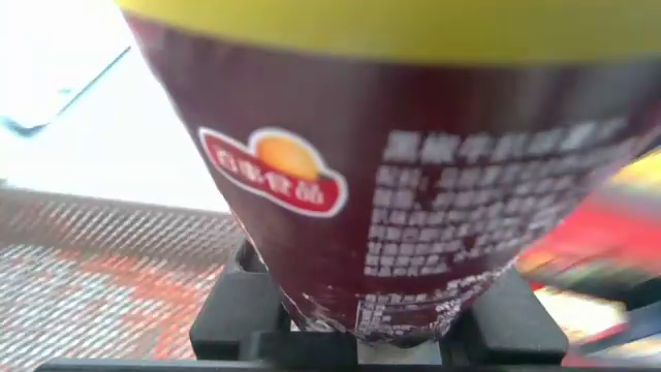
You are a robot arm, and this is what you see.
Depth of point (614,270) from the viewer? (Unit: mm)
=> 327 millimeters
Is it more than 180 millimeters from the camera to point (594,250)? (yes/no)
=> yes
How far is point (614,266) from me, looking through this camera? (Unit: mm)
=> 324 millimeters
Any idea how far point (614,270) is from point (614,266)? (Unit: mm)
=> 7 millimeters
